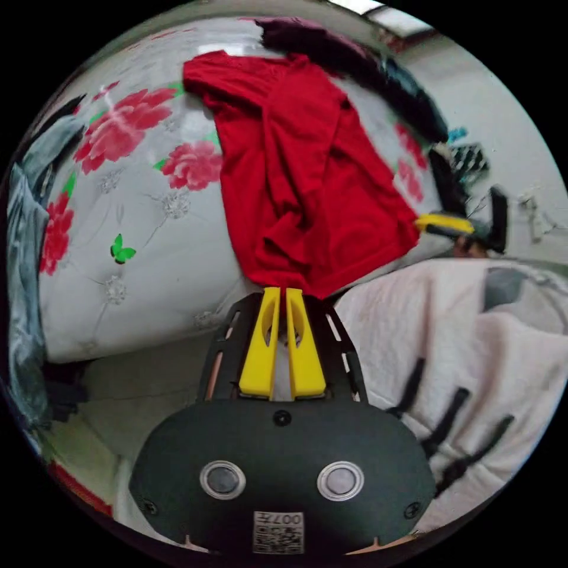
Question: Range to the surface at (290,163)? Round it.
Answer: 7 inches

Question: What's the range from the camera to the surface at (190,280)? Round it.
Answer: 7 inches

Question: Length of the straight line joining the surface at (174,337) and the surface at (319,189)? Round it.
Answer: 11 inches

